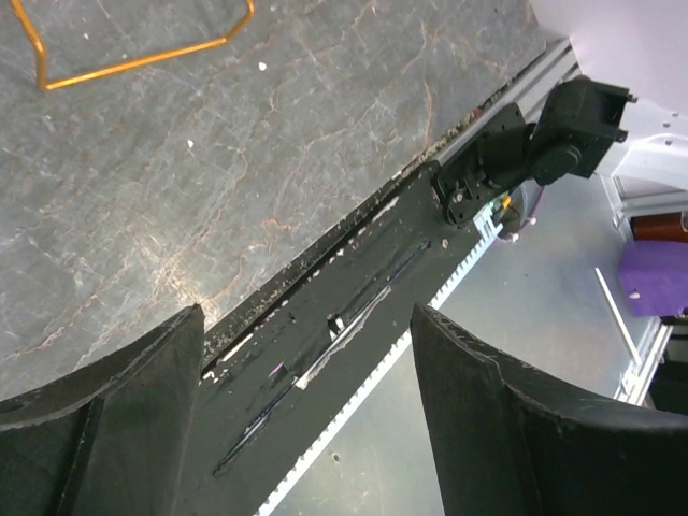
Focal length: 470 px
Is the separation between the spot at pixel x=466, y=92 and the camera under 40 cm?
nope
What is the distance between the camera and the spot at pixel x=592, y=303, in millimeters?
726 mm
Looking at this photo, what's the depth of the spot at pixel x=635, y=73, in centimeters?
70.1 cm
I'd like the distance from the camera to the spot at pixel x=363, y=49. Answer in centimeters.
46.3 cm
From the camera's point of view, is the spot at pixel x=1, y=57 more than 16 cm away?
yep
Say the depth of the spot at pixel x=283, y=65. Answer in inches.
15.8 in
